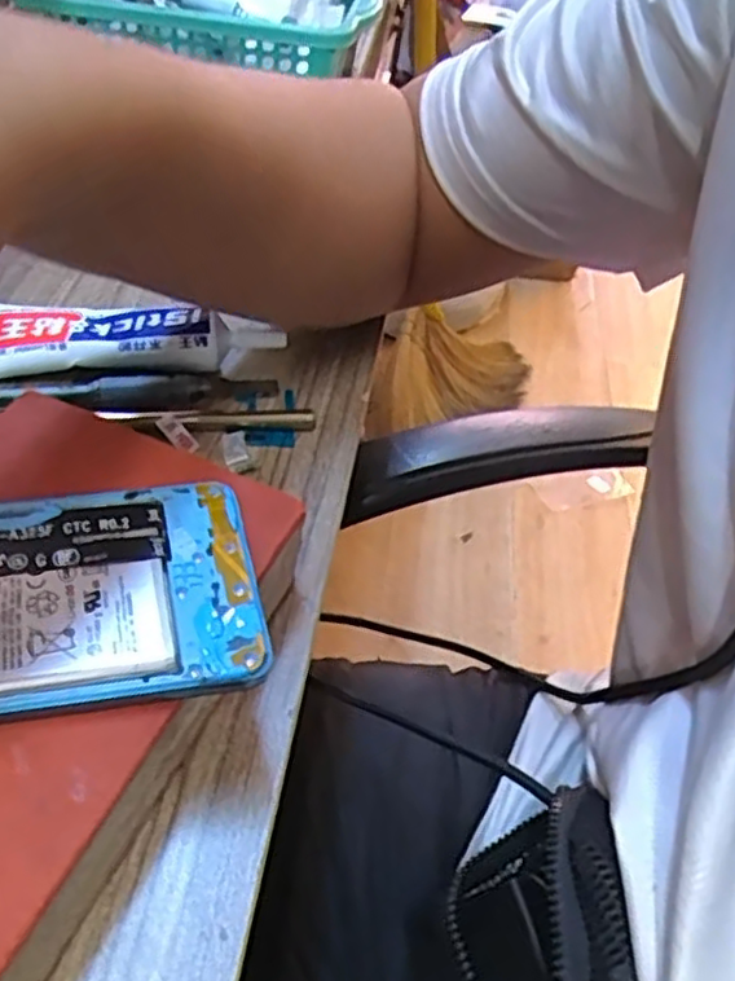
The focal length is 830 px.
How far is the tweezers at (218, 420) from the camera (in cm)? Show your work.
Edge pixels: (99, 419), (317, 419)
Physical span across the view ≈ 9.2 cm
Span in the image = 317 − 99 = 218 px
Depth = focal length × physical span ÷ span in the image = 830 × 9.2 ÷ 218 = 35.0 cm
